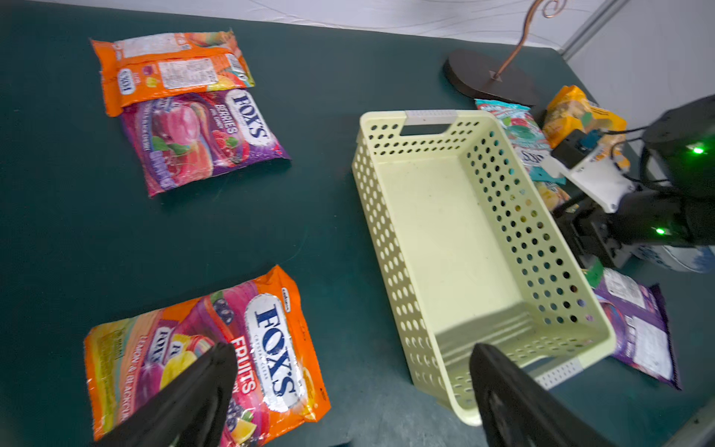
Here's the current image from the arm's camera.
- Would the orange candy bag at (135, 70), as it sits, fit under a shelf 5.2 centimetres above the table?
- Yes.
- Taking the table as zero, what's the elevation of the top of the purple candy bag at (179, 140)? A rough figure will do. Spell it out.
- Three centimetres.
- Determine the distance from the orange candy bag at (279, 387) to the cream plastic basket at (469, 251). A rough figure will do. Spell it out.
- Twenty-seven centimetres.
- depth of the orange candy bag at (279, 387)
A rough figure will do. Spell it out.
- Twenty-two centimetres.
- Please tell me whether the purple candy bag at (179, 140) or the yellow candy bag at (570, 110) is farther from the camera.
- The yellow candy bag.
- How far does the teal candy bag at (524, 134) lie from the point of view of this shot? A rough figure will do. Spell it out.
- Forty-four centimetres.
